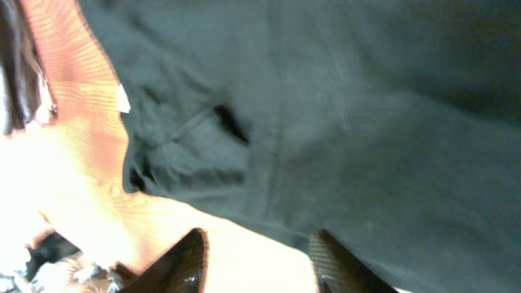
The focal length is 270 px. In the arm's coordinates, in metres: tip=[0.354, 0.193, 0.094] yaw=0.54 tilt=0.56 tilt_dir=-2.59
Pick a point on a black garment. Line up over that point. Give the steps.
Black garment: at (324, 117)
Going straight down, the gripper lands at: (342, 143)
Offset right in the picture ≈ -0.014 m
Offset up in the picture ≈ 0.015 m
Picture right, in the arm's axes = (cos(yaw), sin(yaw)) = (cos(0.54), sin(0.54)) = (0.858, 0.514)
Picture up, in the arm's axes = (-sin(yaw), cos(yaw)) = (-0.514, 0.858)
Move = offset right × picture right + offset up × picture up = -0.014 × (0.858, 0.514) + 0.015 × (-0.514, 0.858) = (-0.020, 0.006) m
New position = tip + move = (0.354, 0.193) + (-0.020, 0.006) = (0.334, 0.199) m
Distance to move = √((-0.020)² + 0.006²) = 0.021 m
Lined up before moving (within 0.02 m)? 0.021 ≥ 0.02, so no
